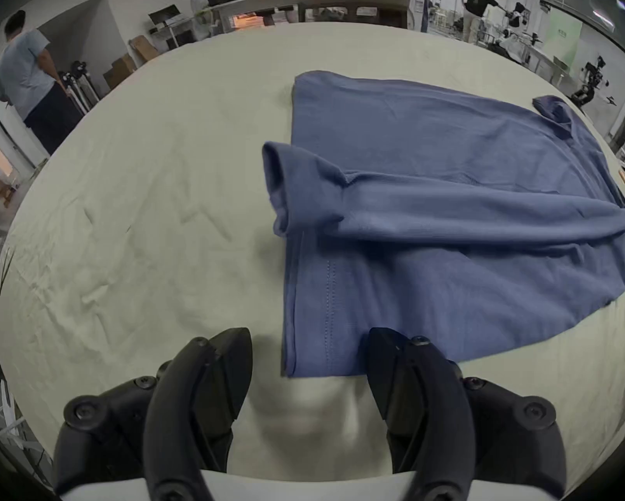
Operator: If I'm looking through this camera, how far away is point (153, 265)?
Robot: 12.3 cm
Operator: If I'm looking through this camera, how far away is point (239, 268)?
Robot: 12.0 cm
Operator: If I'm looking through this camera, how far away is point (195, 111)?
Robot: 20.1 cm
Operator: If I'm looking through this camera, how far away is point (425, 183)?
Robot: 13.4 cm
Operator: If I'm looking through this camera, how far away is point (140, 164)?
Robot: 17.0 cm
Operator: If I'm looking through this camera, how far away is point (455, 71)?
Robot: 23.8 cm
